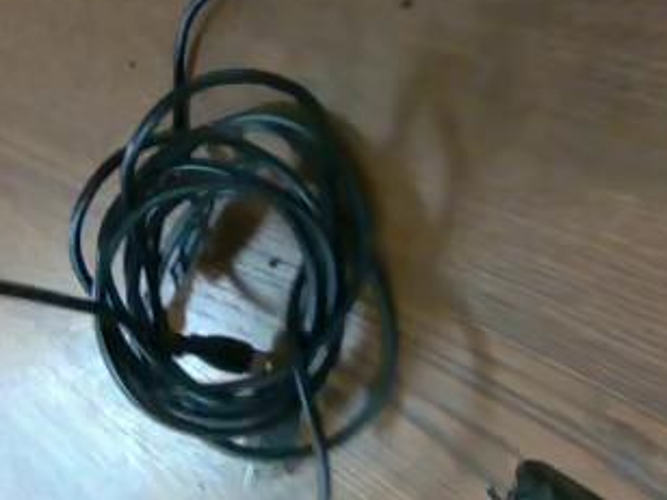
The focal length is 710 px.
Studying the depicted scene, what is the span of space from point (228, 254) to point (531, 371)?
102 millimetres

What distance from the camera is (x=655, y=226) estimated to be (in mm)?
162

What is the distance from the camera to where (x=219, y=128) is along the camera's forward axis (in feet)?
0.72

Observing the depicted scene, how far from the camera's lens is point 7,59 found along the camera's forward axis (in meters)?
0.30

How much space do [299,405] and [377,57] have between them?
10.2cm

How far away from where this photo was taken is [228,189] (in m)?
0.20

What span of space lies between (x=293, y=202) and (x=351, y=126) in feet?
0.09

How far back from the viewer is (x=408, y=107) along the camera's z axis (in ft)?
0.63

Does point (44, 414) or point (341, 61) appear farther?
point (44, 414)

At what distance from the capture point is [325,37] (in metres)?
0.20

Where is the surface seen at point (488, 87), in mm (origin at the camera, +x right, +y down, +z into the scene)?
(37, -40, 179)

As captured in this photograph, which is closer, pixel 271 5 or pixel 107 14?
pixel 271 5

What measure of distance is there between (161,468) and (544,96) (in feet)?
0.62

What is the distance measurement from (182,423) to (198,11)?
13.5cm

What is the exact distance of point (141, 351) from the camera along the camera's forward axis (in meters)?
0.22

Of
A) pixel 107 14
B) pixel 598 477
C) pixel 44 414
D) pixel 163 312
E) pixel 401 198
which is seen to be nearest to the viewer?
pixel 598 477

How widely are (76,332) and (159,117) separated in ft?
0.36

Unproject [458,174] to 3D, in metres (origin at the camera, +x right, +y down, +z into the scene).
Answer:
(0.031, -0.019, 0.186)

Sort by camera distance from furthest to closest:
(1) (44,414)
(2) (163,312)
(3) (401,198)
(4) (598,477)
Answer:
(1) (44,414) > (2) (163,312) > (3) (401,198) > (4) (598,477)

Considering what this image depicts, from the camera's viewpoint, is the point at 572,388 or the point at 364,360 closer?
the point at 572,388

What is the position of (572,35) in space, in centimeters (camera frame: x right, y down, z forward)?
(5.4, -4.9, 16.7)

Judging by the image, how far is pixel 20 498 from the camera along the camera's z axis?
323 millimetres

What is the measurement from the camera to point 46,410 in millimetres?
302
